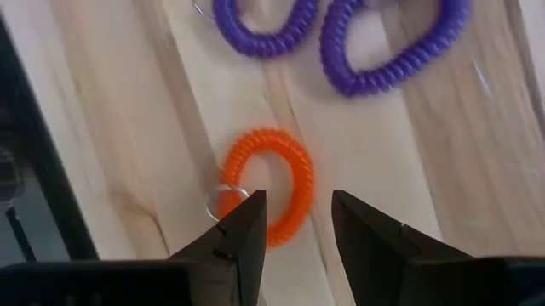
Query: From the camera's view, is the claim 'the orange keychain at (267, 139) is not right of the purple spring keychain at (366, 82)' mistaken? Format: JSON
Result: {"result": "no"}
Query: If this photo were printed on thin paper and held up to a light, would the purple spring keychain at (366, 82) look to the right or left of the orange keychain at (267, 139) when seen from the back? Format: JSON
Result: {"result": "left"}
